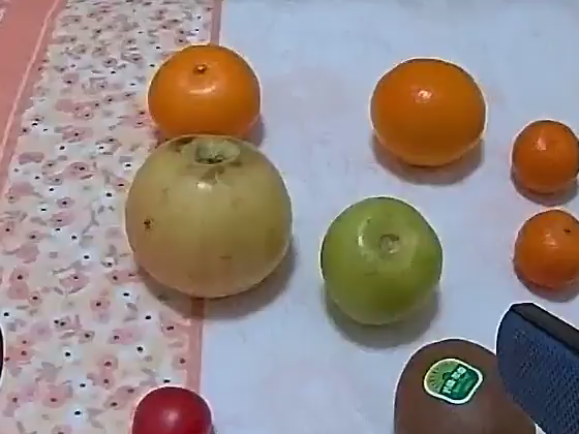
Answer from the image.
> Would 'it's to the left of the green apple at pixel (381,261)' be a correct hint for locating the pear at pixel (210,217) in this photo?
Yes.
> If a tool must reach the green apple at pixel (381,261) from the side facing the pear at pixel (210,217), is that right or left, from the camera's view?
Left.
